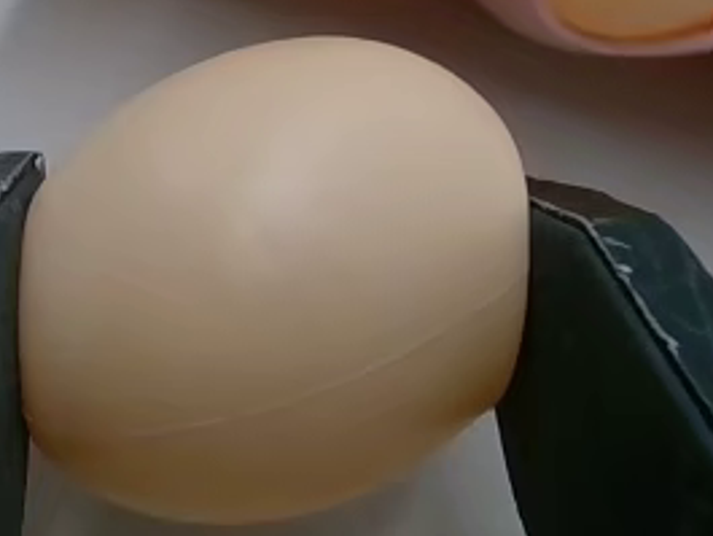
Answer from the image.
How far does the camera sit from the loose egg located at [278, 273] in centimetres? Leave out the unit. -> 7.5
How far does the camera sit from pixel [609, 246] in centimetres? Leave out the unit. -> 8.1
How far does the camera sit from pixel [509, 294] in centimetres? Leave out the unit. -> 8.6
How far does the camera sit from pixel [343, 125] in centimetres? Leave out the unit. -> 8.2
How far does the camera sit from pixel [337, 144] in centimetres? Leave out the unit. -> 8.0
How far does the camera sit from pixel [555, 348] in centimetres? Leave out the unit. -> 8.5
Need depth of pixel [224, 197] from the camera. Measure in centimetres. Leave out the unit. -> 7.7
